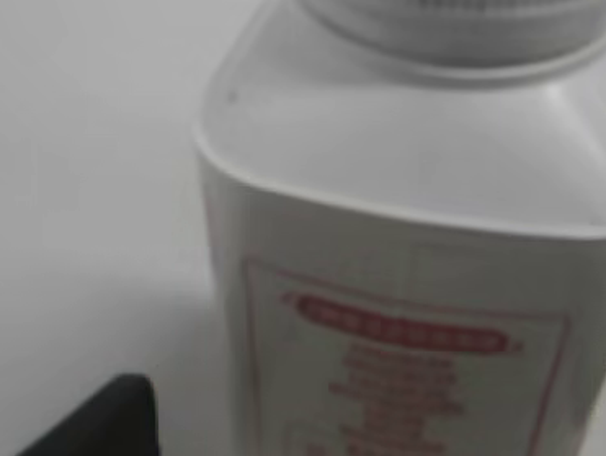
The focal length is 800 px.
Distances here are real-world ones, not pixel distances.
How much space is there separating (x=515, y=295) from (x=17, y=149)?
176 mm

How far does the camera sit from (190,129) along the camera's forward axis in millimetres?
237

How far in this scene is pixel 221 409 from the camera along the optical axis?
0.568 ft

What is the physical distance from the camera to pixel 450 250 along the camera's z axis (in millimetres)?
85

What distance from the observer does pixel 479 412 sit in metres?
0.10

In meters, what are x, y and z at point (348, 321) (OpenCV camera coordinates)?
(0.006, 0.011, 0.097)

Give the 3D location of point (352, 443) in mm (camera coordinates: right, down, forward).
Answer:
(7, 30, 115)

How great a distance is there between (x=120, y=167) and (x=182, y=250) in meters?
0.04

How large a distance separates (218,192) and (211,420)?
3.46 inches

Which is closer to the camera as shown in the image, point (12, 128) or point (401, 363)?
point (401, 363)

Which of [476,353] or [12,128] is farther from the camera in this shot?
[12,128]

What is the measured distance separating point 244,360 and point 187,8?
7.75 inches

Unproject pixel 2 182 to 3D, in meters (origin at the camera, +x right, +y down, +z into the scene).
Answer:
(-0.078, -0.012, 0.221)

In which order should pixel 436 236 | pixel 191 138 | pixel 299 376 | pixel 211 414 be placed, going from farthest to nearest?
pixel 191 138
pixel 211 414
pixel 299 376
pixel 436 236

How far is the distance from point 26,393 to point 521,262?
125 millimetres

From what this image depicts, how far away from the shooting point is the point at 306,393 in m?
0.11

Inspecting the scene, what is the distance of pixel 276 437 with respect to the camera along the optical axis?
0.401 feet

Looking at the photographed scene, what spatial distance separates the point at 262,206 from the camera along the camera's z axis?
0.09 metres

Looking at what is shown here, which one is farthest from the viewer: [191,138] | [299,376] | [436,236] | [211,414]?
[191,138]

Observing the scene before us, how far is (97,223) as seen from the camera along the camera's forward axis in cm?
21.1

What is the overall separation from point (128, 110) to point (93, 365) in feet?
0.29

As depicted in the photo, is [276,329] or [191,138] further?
[191,138]

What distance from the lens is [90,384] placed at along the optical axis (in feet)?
0.58
